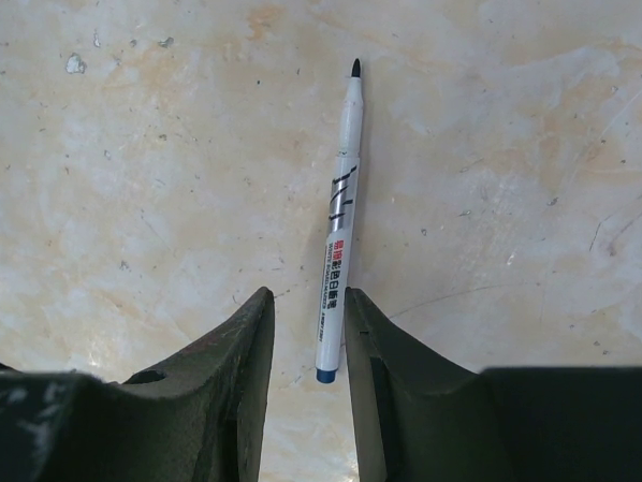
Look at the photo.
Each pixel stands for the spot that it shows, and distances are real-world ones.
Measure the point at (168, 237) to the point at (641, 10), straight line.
7.9 inches
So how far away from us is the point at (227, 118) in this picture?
6.8 inches
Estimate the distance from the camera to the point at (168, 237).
7.5 inches
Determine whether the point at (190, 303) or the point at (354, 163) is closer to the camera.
the point at (354, 163)
